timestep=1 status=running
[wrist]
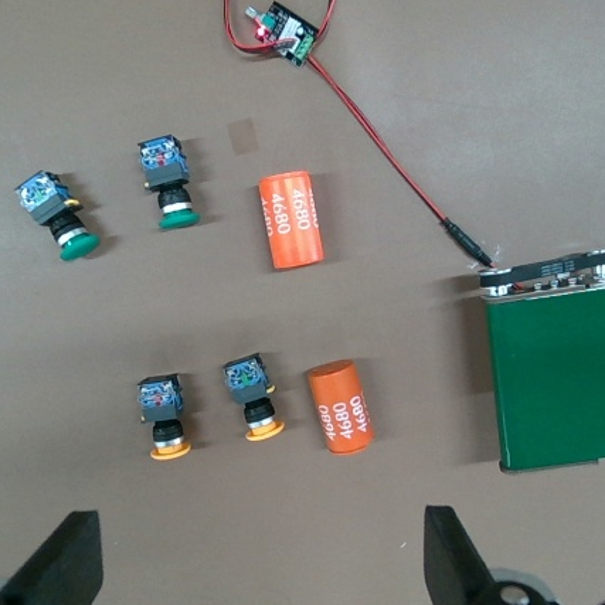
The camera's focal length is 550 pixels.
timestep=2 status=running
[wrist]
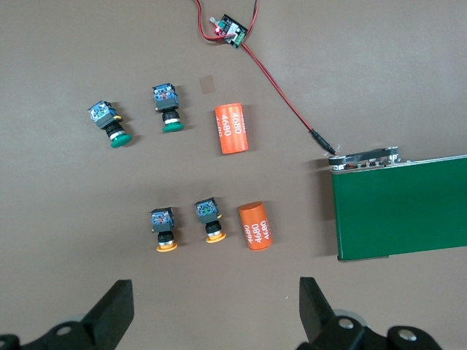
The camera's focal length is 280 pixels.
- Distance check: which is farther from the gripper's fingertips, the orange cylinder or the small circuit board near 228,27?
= small circuit board
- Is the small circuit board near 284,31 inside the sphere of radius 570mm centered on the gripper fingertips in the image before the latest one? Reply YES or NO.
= YES
